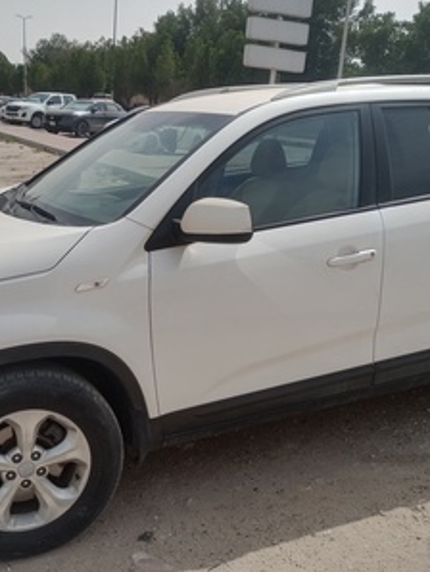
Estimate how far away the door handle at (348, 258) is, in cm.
260.6
